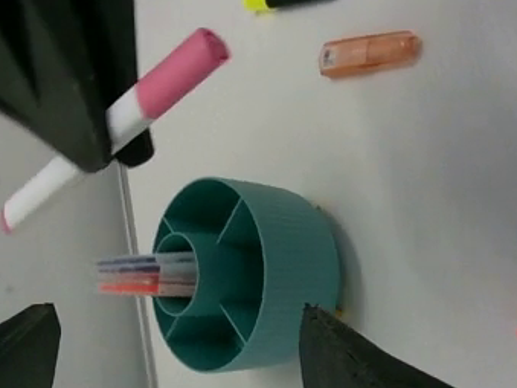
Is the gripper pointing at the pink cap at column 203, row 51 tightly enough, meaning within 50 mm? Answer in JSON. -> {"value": true}
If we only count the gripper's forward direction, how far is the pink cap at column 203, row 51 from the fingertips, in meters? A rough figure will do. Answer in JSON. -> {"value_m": 0.07}
